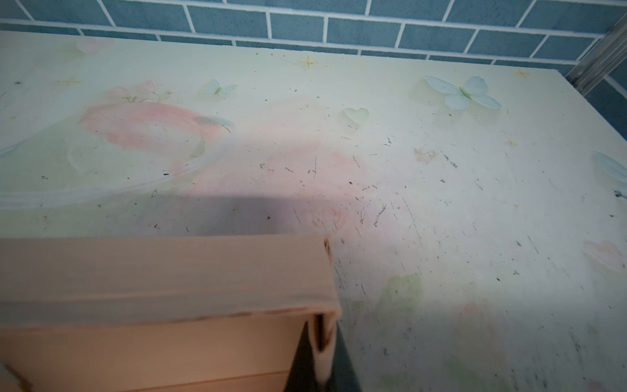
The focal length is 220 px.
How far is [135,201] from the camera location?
0.217 meters

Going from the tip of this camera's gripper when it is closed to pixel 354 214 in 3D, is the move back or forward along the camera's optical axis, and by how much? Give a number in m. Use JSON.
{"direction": "forward", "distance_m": 0.132}

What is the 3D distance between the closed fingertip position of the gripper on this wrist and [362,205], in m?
0.153

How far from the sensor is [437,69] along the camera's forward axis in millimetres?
381

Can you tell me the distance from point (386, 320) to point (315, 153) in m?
0.177

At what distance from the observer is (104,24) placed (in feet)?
1.185

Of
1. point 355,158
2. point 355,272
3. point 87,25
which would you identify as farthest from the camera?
point 87,25

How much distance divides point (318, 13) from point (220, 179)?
0.299 metres

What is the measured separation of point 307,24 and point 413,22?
0.172 m

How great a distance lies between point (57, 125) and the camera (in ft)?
0.852

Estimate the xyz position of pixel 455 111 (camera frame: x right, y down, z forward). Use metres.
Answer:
(0.200, -0.128, 0.324)

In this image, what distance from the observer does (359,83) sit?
1.125ft

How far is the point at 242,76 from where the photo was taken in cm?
33.2

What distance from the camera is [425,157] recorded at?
274 millimetres

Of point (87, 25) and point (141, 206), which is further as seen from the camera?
point (87, 25)

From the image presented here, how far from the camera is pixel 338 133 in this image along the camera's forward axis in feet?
0.935

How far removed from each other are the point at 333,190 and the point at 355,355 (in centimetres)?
14.1

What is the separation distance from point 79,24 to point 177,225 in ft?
1.380

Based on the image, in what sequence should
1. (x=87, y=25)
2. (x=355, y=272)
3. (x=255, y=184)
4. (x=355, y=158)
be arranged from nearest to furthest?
(x=355, y=272) < (x=255, y=184) < (x=355, y=158) < (x=87, y=25)

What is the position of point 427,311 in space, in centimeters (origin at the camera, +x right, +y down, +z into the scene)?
(9.0, 8.3, 18.4)

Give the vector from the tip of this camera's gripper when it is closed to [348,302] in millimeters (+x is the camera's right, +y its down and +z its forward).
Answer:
(26, 25, 89)

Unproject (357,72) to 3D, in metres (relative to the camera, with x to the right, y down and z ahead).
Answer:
(0.062, -0.202, 0.359)

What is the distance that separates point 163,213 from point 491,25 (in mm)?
538

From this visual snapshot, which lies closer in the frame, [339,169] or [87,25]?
[339,169]

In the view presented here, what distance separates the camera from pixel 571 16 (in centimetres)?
35.3

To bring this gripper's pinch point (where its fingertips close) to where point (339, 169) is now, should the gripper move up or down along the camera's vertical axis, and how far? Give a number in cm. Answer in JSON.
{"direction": "up", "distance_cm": 8.9}

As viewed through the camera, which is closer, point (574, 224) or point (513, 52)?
point (574, 224)
